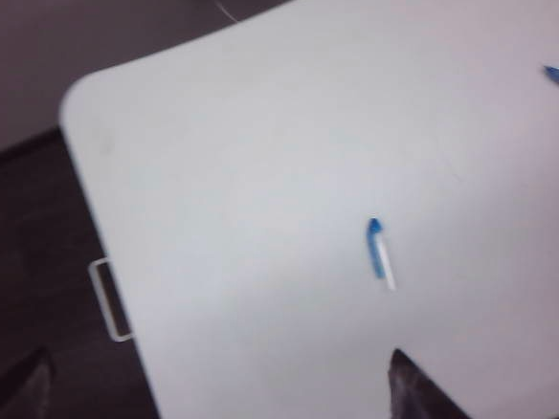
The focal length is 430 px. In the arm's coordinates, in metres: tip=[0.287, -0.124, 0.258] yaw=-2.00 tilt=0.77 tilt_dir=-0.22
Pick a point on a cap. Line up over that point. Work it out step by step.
Cap: pixel (379, 253)
Spot straight below the gripper: (314, 318)
Gap right in the image ≈ 0.058 m
Gap up in the image ≈ 0.058 m
Image right, in the arm's axes = (cos(yaw), sin(yaw)) = (cos(-2.00), sin(-2.00)) = (-0.416, -0.909)
Image up, in the arm's axes = (-sin(yaw), cos(yaw)) = (0.909, -0.416)
Move = gap right · image right + gap up · image up = 0.058 · (-0.416, -0.909) + 0.058 · (0.909, -0.416) = (0.029, -0.077) m
Goal = tip + move = (0.287, -0.124) + (0.029, -0.077) = (0.316, -0.201) m
Distance to move = √(0.029² + (-0.077)²) = 0.082 m
Lined up before the move (within 0.02 m)? 0.082 ≥ 0.02, so no
